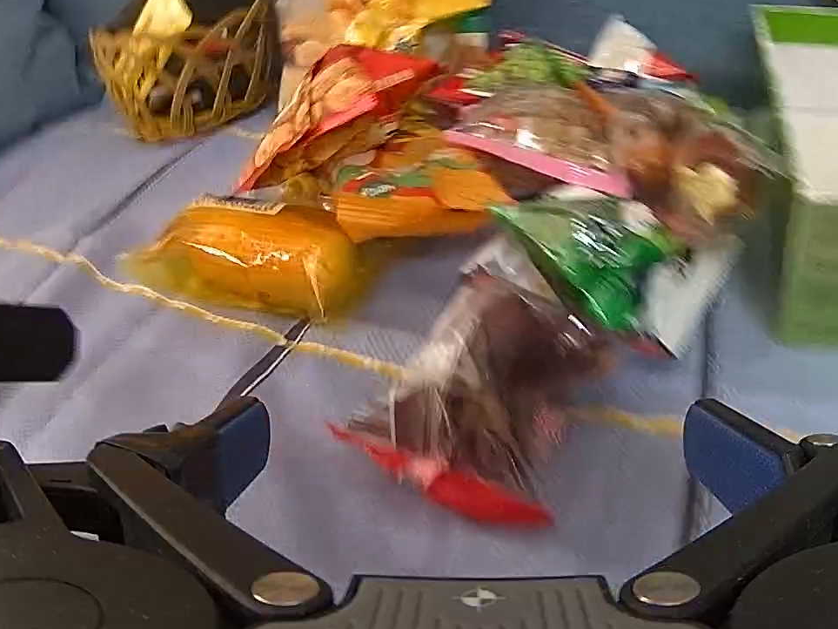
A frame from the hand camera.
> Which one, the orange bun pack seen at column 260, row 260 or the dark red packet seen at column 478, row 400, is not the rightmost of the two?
The orange bun pack
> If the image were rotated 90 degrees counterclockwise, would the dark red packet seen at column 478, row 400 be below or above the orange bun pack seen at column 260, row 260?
Above
